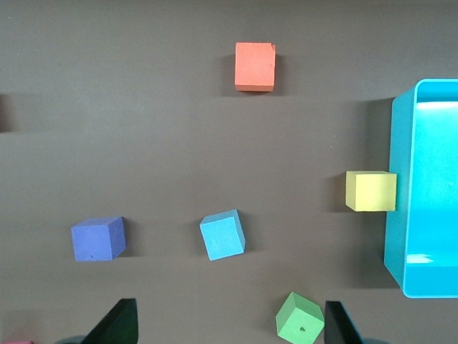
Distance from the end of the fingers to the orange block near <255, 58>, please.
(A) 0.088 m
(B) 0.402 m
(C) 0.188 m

(B)

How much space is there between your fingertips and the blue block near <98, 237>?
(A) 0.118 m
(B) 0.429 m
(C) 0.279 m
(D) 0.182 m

(B)

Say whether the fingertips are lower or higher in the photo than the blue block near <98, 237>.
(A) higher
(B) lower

(B)

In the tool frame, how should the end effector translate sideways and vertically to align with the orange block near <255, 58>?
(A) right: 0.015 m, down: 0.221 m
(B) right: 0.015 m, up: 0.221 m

(B)

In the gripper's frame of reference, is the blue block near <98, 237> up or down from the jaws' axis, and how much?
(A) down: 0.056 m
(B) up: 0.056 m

(A)

